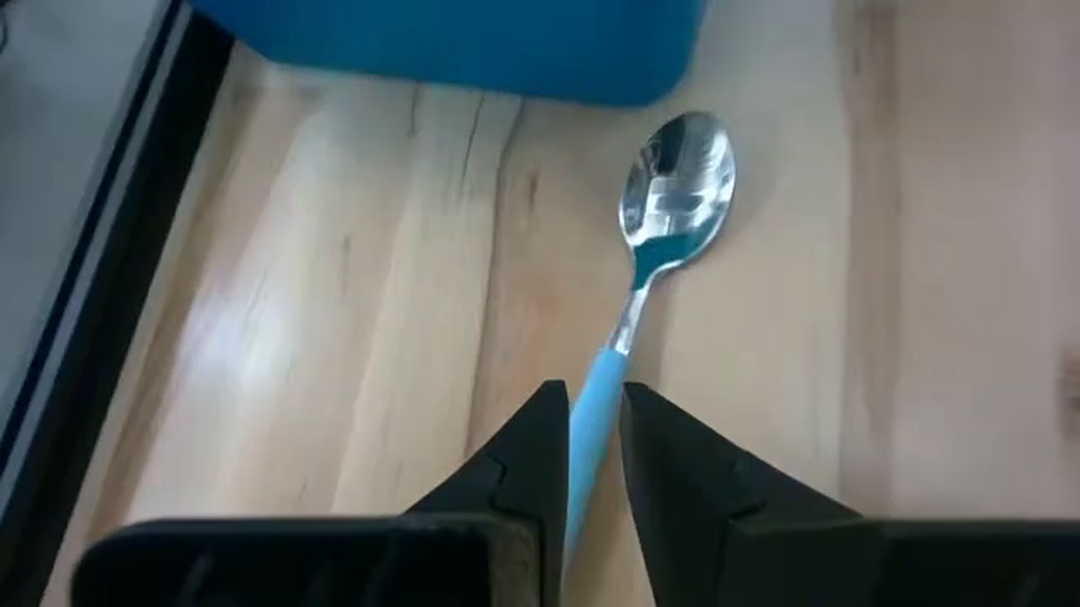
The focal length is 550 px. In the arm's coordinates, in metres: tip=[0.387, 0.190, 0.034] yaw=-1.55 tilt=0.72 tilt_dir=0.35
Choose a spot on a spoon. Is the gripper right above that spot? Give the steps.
Spoon: at (680, 182)
Spot straight below the gripper: (623, 424)
Offset right in the image ~ 0.020 m
Offset up in the image ~ 0.062 m
Image right, in the arm's axes = (cos(yaw), sin(yaw)) = (cos(-1.55), sin(-1.55)) = (0.021, -1.000)
Image up, in the arm's axes = (-sin(yaw), cos(yaw)) = (1.000, 0.021)
Move = offset right * image right + offset up * image up = 0.020 * (0.021, -1.000) + 0.062 * (1.000, 0.021) = (0.062, -0.019) m
Target = tip + move = (0.387, 0.190) + (0.062, -0.019) = (0.449, 0.171) m
Length of the move = sqrt(0.062**2 + (-0.019)**2) = 0.065 m
Lined up (within 0.02 m)? 0.065 >= 0.02, so no
